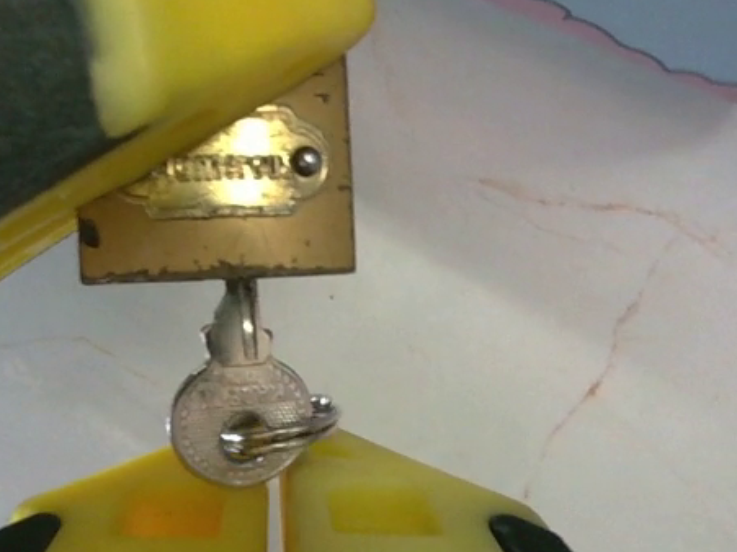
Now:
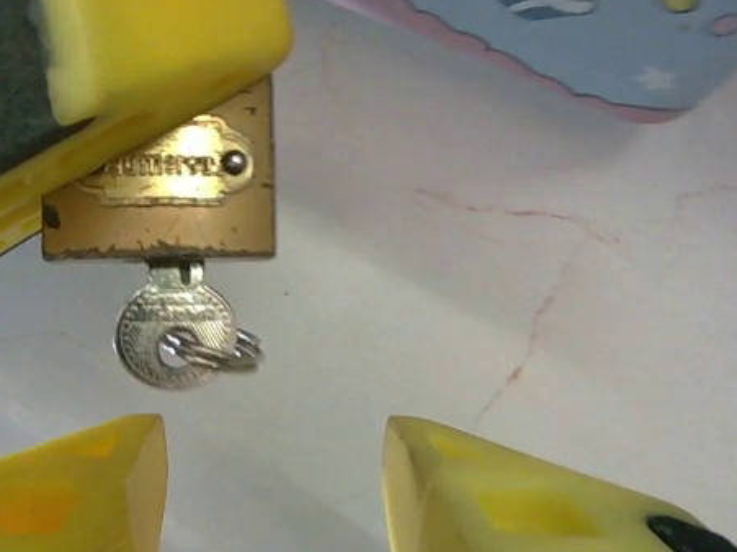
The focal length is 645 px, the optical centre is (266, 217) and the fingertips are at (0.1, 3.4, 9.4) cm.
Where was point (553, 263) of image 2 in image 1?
[637, 265]
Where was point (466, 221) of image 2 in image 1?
[537, 215]
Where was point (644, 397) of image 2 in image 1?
out of view
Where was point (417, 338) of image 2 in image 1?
[481, 348]
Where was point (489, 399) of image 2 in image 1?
[562, 417]
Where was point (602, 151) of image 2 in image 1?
[698, 135]
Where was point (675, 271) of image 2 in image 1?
out of view
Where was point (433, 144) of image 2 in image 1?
[500, 127]
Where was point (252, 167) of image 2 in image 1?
[327, 166]
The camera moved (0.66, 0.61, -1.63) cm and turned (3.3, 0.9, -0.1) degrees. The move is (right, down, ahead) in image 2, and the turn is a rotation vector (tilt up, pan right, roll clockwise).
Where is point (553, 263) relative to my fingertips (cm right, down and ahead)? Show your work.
Match in image 1: (637, 265)
Lens distortion: small
Without the rotation = (637, 265) rotated by (-3.3, -0.9, 0.1) degrees = (626, 303)
Disparity in x = 626 − 553 = 73 px
Pixels from centre = 626 − 266 = 360 px
Depth = (focal length × move right − pixels from centre × move ahead) ÷ disparity = (645 × 0.66 − 360 × (-1.63)) ÷ 73 = (425.7 − (-586.8)) ÷ 73 = 1012.5 ÷ 73 = 13.9 cm
Right of the camera = (x − centre x) × depth ÷ focal length = (553 − 266) × 13.9 ÷ 645 = 6.2 cm
Down from the camera = (y − centre y) × depth ÷ focal length = (263 − 217) × 13.9 ÷ 645 = 1.0 cm
Offset = (right, down, depth) − fingertips = (6.2, 1.0, 13.9) − (0.1, 3.4, 9.4) = (6.1, -2.4, 4.5) cm
If I closed now, would that point be between the fingertips? no
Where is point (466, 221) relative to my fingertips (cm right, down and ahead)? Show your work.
Match in image 1: (537, 215)
Lens distortion: small
Without the rotation = (537, 215) rotated by (-3.3, -0.9, 0.1) degrees = (526, 253)
Disparity in x = 526 − 466 = 60 px
Pixels from centre = 526 − 266 = 260 px
Depth = (focal length × move right − pixels from centre × move ahead) ÷ disparity = (645 × 0.66 − 260 × (-1.63)) ÷ 60 = (425.7 − (-423.8)) ÷ 60 = 849.5 ÷ 60 = 14.2 cm
Right of the camera = (x − centre x) × depth ÷ focal length = (466 − 266) × 14.2 ÷ 645 = 4.4 cm
Down from the camera = (y − centre y) × depth ÷ focal length = (221 − 217) × 14.2 ÷ 645 = 0.1 cm
Offset = (right, down, depth) − fingertips = (4.4, 0.1, 14.2) − (0.1, 3.4, 9.4) = (4.3, -3.3, 4.8) cm
If I closed now, would that point be between the fingertips? no
